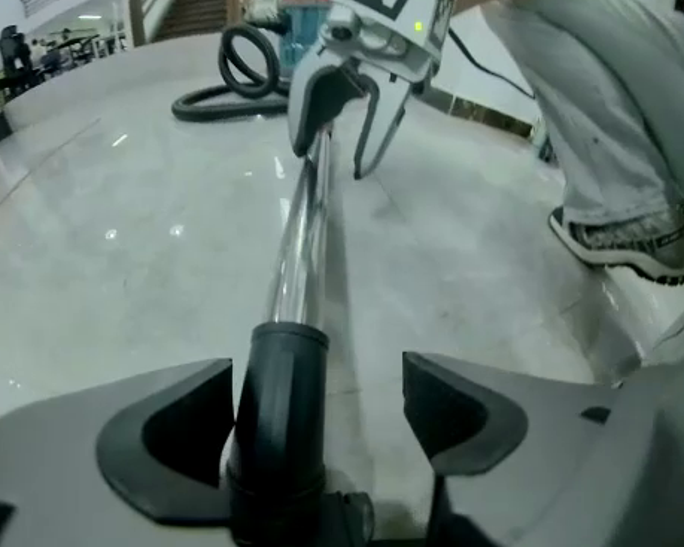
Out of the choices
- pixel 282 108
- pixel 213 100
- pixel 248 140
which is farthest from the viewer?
pixel 213 100

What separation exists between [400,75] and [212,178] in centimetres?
26.8

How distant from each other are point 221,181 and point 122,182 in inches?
7.02

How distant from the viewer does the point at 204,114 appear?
425mm

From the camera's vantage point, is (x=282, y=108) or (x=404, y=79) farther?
(x=282, y=108)

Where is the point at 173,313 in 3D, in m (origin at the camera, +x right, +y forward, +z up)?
(-0.131, 0.149, -0.035)

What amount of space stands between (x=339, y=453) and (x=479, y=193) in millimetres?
424

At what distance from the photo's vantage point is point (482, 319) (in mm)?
193

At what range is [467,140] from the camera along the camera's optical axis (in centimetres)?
59.0

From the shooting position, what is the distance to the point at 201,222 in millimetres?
213

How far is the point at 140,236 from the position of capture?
0.187m

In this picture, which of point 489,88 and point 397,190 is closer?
point 397,190

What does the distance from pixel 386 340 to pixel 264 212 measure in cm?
18.4

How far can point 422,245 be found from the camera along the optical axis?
243mm

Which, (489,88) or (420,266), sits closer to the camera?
(420,266)

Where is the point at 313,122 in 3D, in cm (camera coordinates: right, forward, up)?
(-2.8, 20.3, 15.8)

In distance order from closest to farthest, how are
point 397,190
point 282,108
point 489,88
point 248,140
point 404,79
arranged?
1. point 404,79
2. point 397,190
3. point 248,140
4. point 282,108
5. point 489,88

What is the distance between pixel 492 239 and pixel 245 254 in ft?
1.002

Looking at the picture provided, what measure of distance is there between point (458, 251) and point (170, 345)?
0.956 ft

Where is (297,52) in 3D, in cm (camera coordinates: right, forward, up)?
(-14.8, 58.4, 80.3)

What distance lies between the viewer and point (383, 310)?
0.185 metres

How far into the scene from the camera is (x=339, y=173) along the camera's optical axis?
12.51 inches

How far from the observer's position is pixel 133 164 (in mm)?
274
